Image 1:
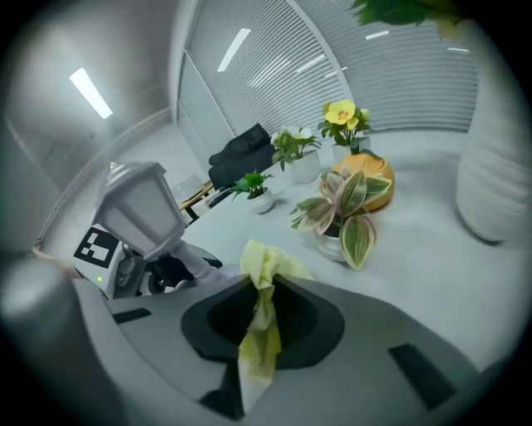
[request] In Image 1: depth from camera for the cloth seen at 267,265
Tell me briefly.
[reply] 0.101 m.
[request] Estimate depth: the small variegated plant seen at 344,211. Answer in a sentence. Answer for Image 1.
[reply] Its depth is about 0.093 m.
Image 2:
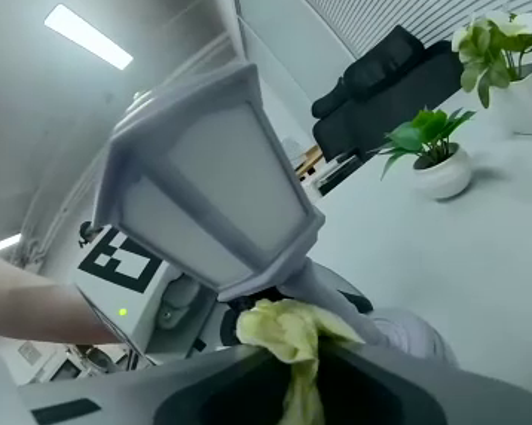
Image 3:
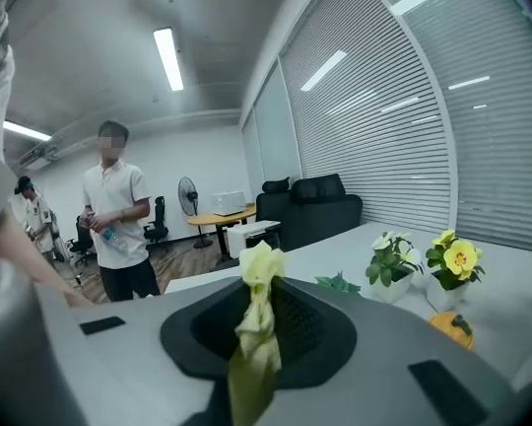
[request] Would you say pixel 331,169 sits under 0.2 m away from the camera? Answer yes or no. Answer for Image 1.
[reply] no
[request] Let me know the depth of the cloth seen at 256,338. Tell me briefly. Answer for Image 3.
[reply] Around 0.089 m.
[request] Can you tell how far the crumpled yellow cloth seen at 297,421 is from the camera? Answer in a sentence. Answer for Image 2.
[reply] Its depth is about 0.079 m.
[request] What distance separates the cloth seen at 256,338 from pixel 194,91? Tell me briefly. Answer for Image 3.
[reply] About 3.453 m, straight-line.
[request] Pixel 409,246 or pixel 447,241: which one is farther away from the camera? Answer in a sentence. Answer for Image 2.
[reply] My answer is pixel 409,246.
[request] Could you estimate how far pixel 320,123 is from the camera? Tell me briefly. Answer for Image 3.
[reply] 0.958 m.
